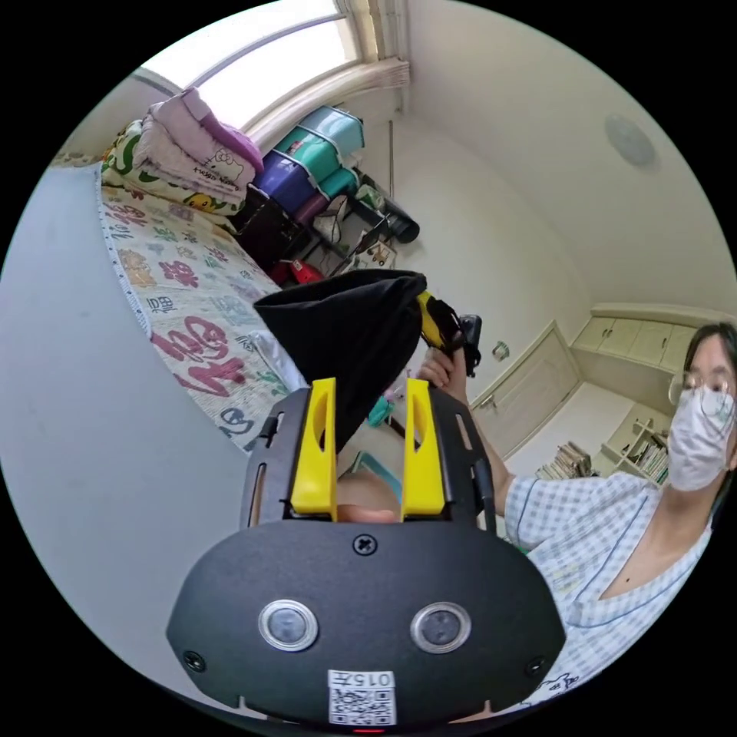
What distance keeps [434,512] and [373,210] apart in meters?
2.370

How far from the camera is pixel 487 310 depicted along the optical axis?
2318mm

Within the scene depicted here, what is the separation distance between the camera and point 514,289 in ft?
7.197

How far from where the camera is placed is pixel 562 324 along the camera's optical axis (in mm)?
2198

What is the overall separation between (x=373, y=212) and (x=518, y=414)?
3.088 meters

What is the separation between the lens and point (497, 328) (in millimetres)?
2359

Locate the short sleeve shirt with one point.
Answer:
(349, 338)

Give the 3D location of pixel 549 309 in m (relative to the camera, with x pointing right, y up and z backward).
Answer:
(2.341, 0.883, -2.177)

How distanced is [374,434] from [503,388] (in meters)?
1.789

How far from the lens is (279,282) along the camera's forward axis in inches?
74.76

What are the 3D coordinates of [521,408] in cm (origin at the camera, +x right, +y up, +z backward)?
(209.6, -44.3, -255.9)

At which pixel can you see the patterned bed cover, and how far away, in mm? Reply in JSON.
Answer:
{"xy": [192, 299], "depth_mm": 472}

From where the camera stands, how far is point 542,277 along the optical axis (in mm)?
2082

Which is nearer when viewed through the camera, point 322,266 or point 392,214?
point 392,214

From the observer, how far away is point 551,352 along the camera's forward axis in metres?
2.323

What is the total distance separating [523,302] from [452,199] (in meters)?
1.549

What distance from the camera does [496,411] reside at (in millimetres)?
2612

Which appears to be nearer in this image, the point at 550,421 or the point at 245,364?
the point at 245,364
